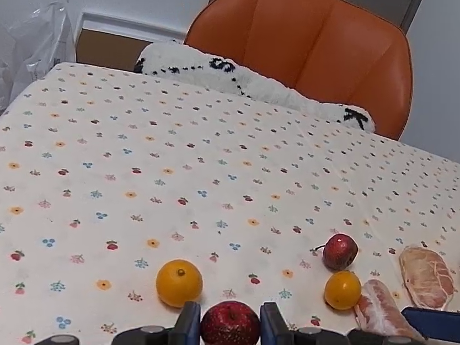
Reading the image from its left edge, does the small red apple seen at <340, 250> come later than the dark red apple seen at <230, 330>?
Yes
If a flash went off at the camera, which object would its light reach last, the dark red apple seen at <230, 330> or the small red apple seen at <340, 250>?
The small red apple
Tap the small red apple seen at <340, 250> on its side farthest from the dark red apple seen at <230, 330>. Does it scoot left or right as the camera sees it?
Left
